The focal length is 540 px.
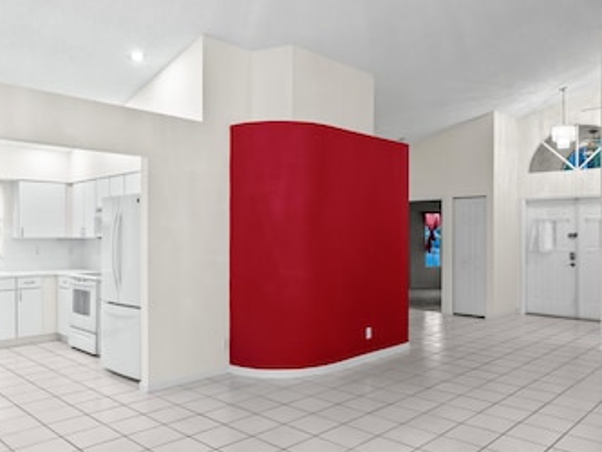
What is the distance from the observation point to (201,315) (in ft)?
16.5

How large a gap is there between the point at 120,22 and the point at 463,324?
636 cm

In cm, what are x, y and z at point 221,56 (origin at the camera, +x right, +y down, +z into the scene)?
(-75, -159, 508)

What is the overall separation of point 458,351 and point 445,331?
4.51 ft

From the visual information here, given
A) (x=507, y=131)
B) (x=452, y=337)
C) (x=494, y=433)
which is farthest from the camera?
(x=507, y=131)

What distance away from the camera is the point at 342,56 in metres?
5.68

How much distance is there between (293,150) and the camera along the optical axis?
16.7 feet

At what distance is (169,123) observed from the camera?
15.5ft

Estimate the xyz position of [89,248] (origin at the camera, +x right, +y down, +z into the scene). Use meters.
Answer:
(-2.93, 0.32, 7.44)

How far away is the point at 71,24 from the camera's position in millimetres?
4389

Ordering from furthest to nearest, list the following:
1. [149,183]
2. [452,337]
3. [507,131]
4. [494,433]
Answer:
1. [507,131]
2. [452,337]
3. [149,183]
4. [494,433]

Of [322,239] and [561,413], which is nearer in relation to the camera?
[561,413]

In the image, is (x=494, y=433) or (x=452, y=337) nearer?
(x=494, y=433)

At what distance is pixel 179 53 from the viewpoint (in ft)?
17.2

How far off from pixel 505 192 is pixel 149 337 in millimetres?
6495

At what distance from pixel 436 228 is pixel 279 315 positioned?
978cm

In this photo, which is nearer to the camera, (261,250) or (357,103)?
(261,250)

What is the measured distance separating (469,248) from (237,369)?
526 cm

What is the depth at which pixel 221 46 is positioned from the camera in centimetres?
508

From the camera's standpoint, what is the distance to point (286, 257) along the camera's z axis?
510 cm

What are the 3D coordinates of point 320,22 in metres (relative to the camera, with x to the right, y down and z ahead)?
(0.18, -1.84, 4.90)

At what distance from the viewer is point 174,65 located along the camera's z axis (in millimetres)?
5372

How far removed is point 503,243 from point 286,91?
5228 millimetres
